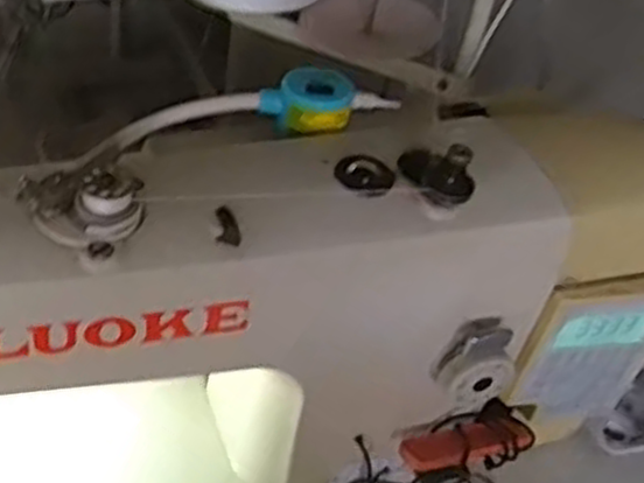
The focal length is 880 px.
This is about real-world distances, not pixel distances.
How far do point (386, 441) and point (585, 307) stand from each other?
0.14m

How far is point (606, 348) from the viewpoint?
53.5 cm

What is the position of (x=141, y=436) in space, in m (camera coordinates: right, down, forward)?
(-0.120, 0.131, 0.572)

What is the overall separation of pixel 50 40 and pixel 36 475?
1.98 meters

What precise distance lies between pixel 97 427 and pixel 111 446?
0.02 metres

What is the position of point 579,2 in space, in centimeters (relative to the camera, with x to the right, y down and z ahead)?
(28.5, -26.8, 108.7)

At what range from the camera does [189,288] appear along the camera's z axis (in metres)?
0.40

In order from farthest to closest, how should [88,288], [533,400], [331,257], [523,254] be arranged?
[533,400] → [523,254] → [331,257] → [88,288]

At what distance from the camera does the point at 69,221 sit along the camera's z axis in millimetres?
394

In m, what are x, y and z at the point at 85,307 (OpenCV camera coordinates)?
(-0.105, 0.029, 0.382)

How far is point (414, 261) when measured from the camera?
453 millimetres

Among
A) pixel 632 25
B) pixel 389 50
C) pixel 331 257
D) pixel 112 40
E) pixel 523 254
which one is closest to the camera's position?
pixel 331 257

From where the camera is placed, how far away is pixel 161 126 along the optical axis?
0.50 meters

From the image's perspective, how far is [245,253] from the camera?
404 mm

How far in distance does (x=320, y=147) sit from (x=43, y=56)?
6.588 ft

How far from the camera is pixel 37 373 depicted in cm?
39.4

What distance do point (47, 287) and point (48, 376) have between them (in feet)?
0.17

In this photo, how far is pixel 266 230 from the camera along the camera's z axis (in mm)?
415

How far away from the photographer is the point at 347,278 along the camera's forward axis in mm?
439

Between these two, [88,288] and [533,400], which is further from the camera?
[533,400]

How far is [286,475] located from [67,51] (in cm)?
198.0

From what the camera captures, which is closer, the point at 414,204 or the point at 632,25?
the point at 414,204

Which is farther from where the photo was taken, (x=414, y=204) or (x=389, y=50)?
(x=389, y=50)
